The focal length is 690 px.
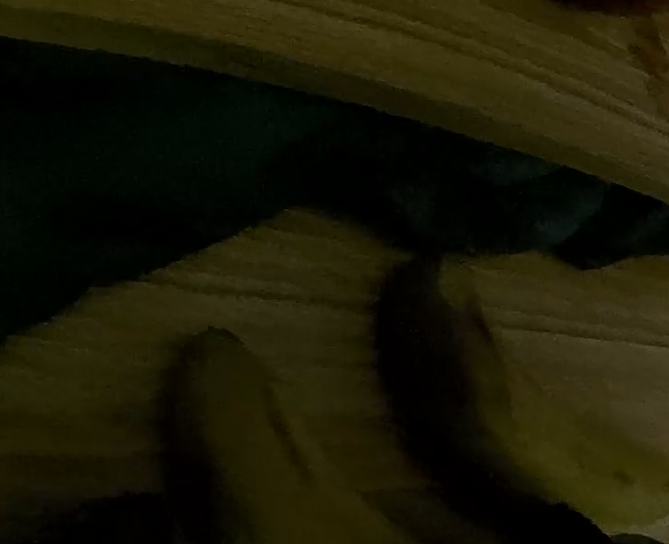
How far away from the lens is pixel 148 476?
0.508ft

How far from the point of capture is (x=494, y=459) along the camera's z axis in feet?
0.561

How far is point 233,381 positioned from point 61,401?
4.2 cm

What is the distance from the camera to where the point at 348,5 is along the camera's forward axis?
0.428 feet

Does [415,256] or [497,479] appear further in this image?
[415,256]

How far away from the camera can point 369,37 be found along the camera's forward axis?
0.131 metres

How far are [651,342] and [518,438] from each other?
107 mm

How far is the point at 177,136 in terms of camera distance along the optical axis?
0.434ft

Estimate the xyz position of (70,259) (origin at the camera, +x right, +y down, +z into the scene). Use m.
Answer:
(-0.055, -0.003, 0.135)

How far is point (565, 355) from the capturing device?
22.3cm

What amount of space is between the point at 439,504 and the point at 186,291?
0.094 m

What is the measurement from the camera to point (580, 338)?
228 millimetres

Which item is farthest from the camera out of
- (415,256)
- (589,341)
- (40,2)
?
(589,341)

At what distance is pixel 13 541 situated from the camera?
137 mm

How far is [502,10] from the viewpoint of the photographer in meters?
0.149

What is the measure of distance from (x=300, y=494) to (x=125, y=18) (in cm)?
10.0

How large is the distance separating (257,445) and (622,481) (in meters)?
0.111

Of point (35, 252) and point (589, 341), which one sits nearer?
point (35, 252)

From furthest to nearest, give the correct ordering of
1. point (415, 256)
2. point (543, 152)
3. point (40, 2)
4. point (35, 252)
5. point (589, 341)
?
point (589, 341) → point (415, 256) → point (543, 152) → point (35, 252) → point (40, 2)

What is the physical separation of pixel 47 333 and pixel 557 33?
14.4 centimetres

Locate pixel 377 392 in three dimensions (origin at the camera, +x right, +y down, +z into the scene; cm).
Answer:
(1.2, 3.3, 18.7)

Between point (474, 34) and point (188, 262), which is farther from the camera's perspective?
point (188, 262)

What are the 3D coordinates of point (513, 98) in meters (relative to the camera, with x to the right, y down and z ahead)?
(0.040, -0.039, 0.146)
